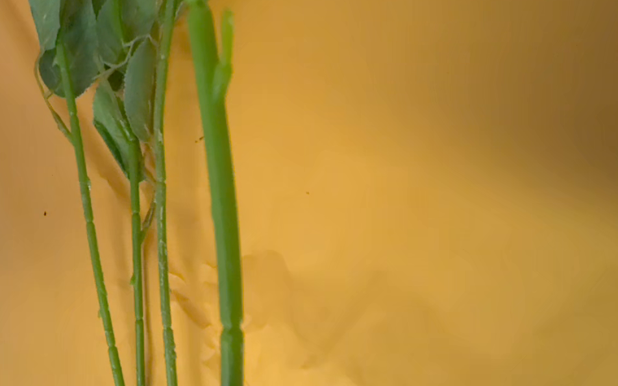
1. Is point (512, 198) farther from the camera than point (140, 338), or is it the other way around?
point (140, 338)
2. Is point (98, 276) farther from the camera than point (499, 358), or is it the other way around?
point (98, 276)
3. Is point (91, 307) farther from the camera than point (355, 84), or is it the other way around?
point (91, 307)
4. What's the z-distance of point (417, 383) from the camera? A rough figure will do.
17 centimetres
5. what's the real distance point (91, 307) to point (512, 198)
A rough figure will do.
24 centimetres
